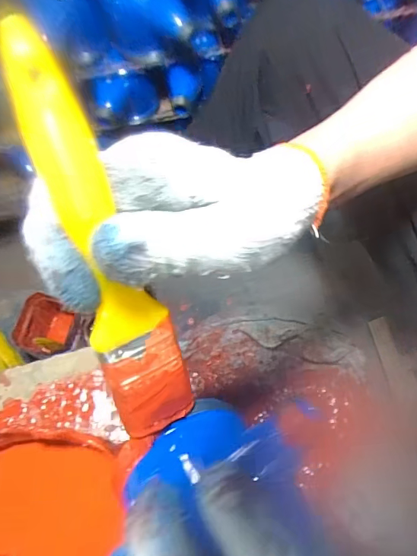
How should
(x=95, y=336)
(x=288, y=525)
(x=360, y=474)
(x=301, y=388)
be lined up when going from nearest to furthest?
(x=288, y=525) → (x=95, y=336) → (x=360, y=474) → (x=301, y=388)

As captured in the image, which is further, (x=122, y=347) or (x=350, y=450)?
(x=350, y=450)

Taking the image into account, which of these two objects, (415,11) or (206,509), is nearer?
(206,509)

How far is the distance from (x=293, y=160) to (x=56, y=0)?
1.283 feet

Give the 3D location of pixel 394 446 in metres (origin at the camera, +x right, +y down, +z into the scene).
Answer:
(0.263, 0.239, 0.573)

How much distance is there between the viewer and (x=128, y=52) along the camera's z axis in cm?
52.6

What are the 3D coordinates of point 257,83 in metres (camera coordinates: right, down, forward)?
(0.047, -0.178, 0.401)

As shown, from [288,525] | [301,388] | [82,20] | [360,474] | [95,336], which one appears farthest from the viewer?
[301,388]

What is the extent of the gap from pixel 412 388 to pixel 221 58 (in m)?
0.521

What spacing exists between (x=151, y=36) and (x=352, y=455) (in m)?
0.593

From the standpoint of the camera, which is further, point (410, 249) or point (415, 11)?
point (415, 11)

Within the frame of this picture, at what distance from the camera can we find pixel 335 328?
26.39 inches

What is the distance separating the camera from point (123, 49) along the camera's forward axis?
52.4 centimetres

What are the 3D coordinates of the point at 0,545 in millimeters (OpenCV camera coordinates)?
(-164, 214, 347)

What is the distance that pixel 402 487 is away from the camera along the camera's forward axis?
21.36 inches

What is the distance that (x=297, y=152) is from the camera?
0.227 metres

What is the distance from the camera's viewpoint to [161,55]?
0.526 m

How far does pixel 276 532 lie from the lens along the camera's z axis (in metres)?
0.145

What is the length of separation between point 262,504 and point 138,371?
76 mm

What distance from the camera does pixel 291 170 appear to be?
0.727 feet

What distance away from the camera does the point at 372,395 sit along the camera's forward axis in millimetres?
613

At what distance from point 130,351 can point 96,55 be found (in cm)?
46.1

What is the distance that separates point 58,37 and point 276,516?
542 mm
